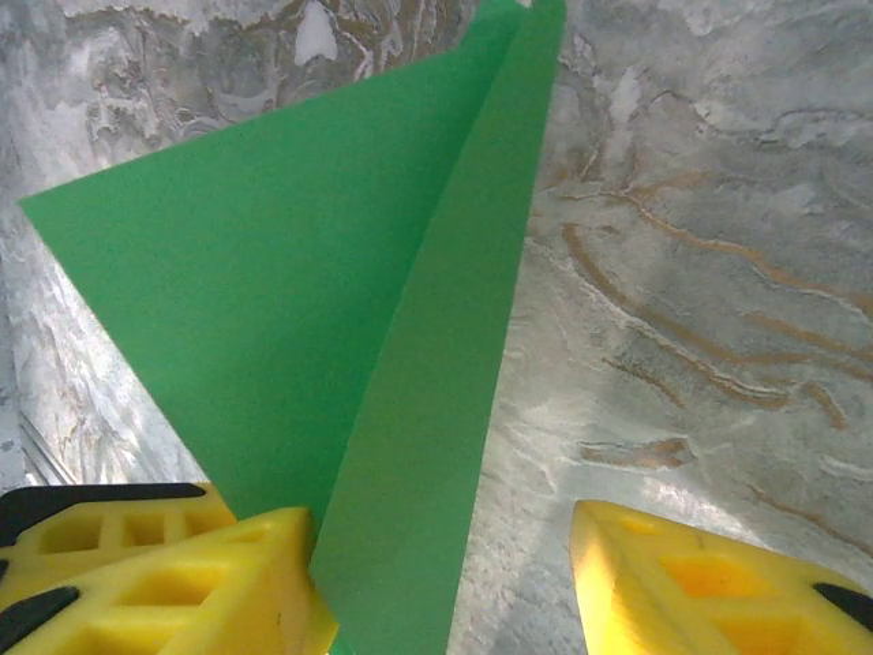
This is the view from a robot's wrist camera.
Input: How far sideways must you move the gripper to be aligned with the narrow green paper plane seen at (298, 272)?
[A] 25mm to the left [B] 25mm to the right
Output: [A] 25mm to the left
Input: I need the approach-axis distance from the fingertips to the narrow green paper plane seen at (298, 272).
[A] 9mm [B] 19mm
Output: [B] 19mm
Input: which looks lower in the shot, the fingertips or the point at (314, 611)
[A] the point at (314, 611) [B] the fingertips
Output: [A] the point at (314, 611)
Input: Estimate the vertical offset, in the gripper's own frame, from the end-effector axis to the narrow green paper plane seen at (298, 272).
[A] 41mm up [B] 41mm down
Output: [A] 41mm up
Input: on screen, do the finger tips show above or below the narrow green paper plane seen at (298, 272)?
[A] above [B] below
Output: [B] below
